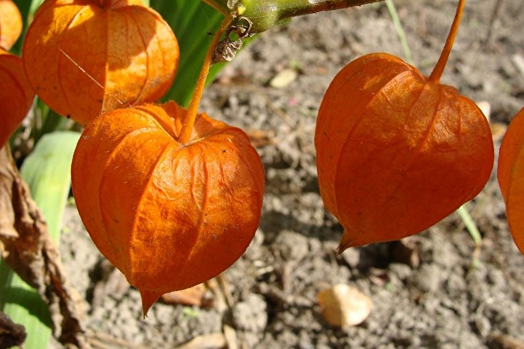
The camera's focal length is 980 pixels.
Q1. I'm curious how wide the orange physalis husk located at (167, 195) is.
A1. About 51 mm.

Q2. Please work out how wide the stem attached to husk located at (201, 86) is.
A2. I'd estimate 2 mm.

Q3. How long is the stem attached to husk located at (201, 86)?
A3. Roughly 35 mm.

